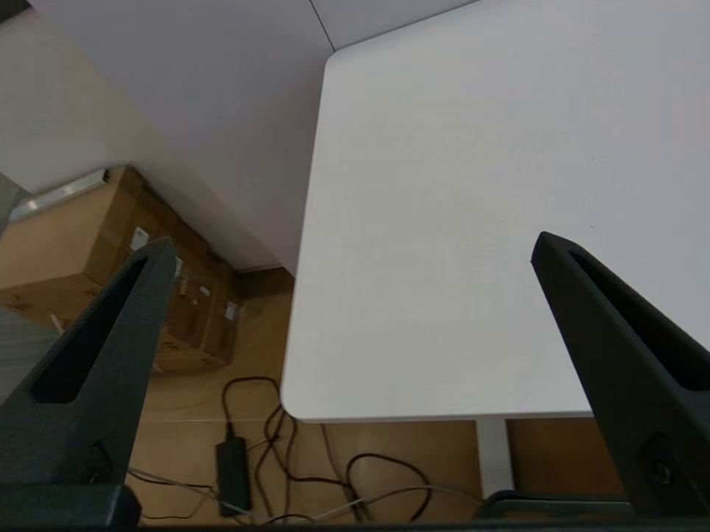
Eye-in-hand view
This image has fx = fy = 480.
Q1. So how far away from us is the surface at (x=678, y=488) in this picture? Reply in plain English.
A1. About 77 mm.

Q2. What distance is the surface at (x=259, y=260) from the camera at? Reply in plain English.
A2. It's roughly 1462 mm from the lens.

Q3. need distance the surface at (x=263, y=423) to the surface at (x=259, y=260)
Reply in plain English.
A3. Close to 484 mm.

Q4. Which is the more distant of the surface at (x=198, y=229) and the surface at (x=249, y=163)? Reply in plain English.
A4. Looks like the surface at (x=198, y=229).

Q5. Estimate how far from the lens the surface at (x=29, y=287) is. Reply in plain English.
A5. I'd estimate 1025 mm.

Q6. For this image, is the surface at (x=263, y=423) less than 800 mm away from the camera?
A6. no

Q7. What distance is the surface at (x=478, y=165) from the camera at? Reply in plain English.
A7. Depth: 547 mm.

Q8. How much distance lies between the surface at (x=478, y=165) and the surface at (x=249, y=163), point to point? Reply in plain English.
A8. It comes to 604 mm.

